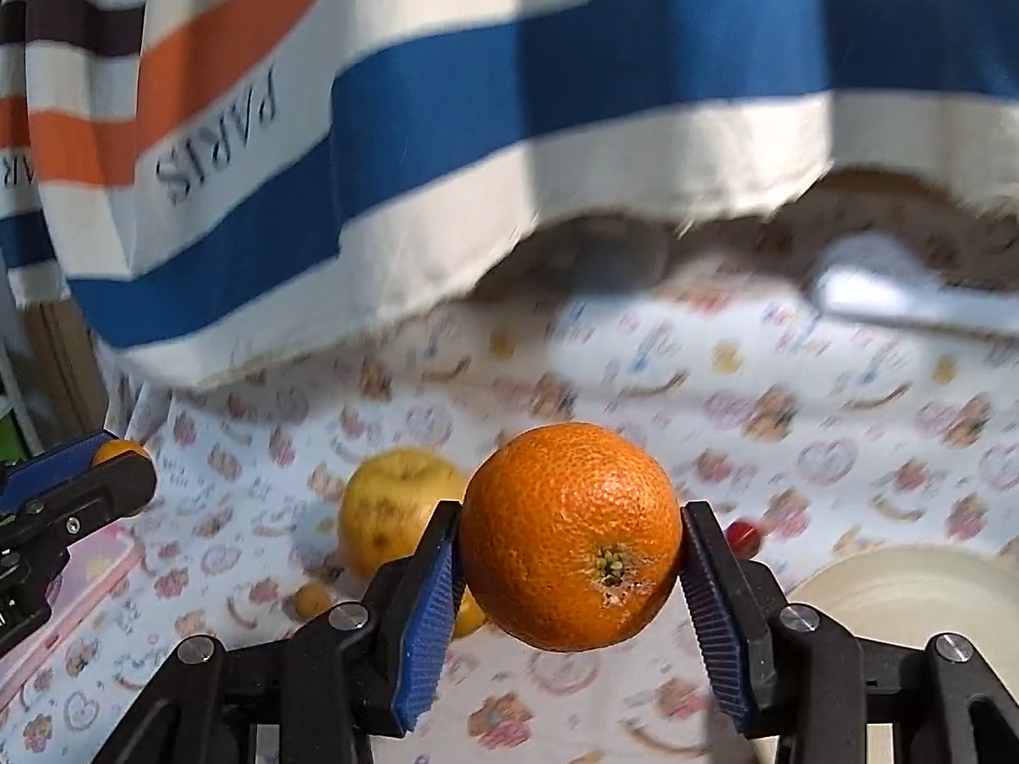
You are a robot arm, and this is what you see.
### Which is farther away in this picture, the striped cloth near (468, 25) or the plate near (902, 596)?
the plate

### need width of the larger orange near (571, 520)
around 44 mm

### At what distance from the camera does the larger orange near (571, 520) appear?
around 96 mm

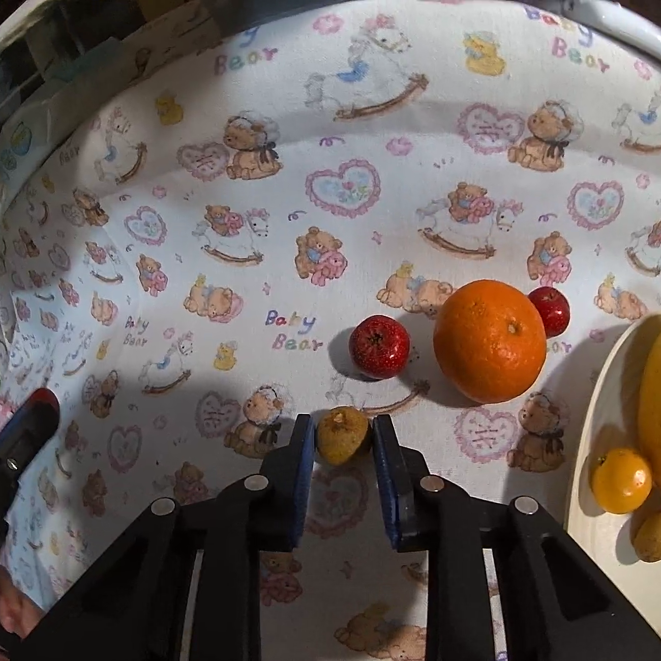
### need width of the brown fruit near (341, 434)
around 23 mm

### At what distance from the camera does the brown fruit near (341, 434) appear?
around 113 mm

